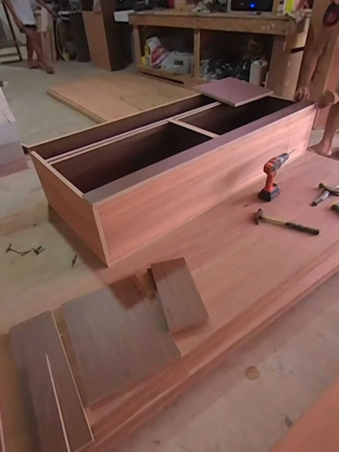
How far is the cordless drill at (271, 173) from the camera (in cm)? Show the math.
Edges: (283, 152), (266, 202)
True size: about 28.0 cm
Size in the image = sqrt((283 - 266)^2 + (202 - 152)^2) = 53 px
Focal length: about 290 px
Depth = focal length * true size / size in the image = 290 * 28.0 / 53 = 153.2 cm
